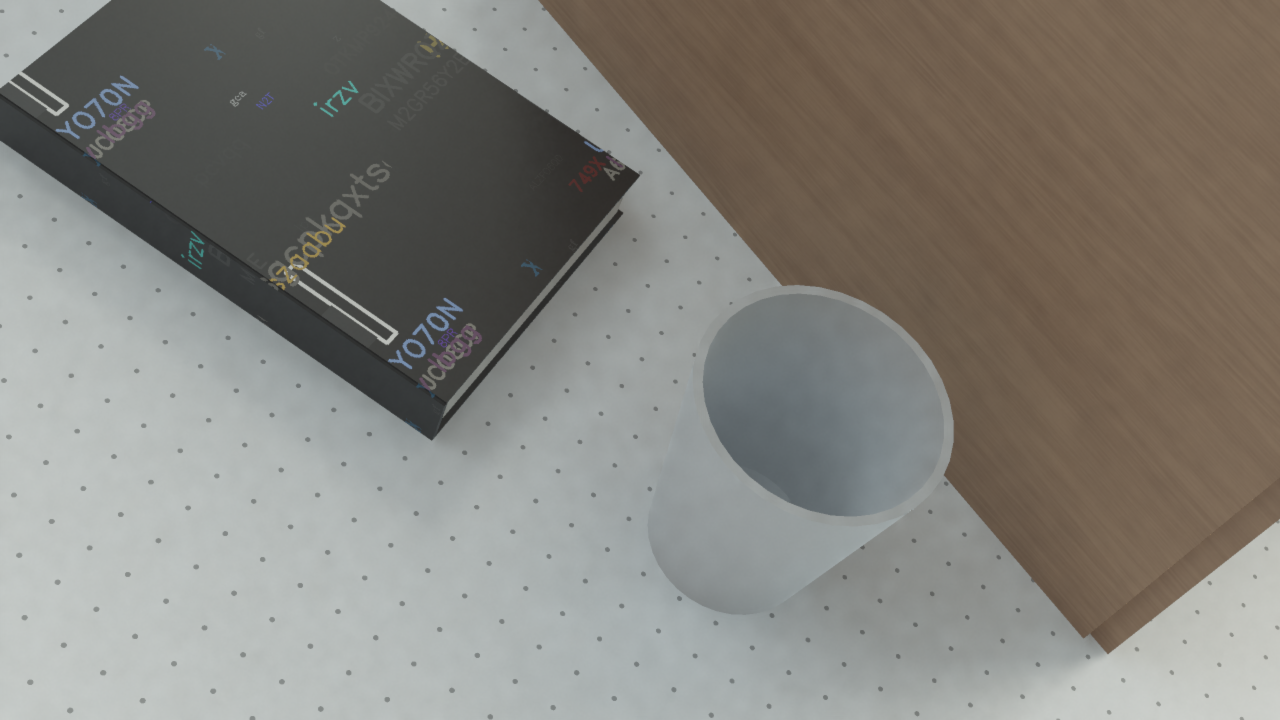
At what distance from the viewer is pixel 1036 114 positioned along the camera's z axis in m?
0.514

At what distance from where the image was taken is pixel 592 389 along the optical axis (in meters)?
0.598

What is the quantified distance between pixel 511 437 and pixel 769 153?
0.134 m

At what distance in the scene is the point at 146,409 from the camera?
0.550 m

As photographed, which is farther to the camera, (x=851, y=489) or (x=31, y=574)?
(x=851, y=489)

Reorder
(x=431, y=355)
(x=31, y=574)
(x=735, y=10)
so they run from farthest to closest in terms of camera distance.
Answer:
(x=735, y=10) > (x=431, y=355) > (x=31, y=574)

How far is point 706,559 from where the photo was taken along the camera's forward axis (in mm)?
538

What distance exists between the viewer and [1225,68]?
457 mm

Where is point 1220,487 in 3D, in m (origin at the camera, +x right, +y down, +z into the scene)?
(0.170, 0.037, 0.521)

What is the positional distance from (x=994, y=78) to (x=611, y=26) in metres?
0.180

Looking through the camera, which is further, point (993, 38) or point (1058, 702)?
point (1058, 702)

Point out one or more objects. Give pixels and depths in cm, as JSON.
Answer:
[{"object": "cup", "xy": [803, 437], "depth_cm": 57.4}]

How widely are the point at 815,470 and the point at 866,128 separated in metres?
0.111

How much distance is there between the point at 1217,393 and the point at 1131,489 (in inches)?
2.14

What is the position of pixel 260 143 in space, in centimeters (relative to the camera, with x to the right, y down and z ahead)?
(-12.4, -7.1, 58.4)

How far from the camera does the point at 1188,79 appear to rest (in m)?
0.468

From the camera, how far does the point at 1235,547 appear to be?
532mm

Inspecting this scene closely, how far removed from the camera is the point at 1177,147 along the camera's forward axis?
0.480 m
